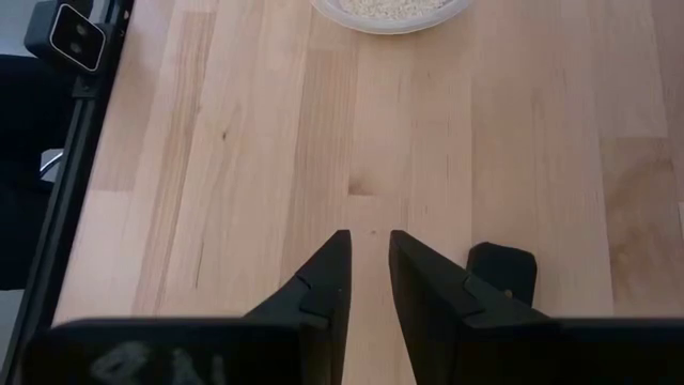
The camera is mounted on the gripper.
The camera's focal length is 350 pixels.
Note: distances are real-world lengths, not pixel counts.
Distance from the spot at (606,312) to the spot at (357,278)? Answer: 17.5 centimeters
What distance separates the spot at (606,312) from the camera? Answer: 23.5 centimeters
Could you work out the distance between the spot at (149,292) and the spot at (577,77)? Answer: 38.8 centimeters
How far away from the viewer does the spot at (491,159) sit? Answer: 26.7 centimeters
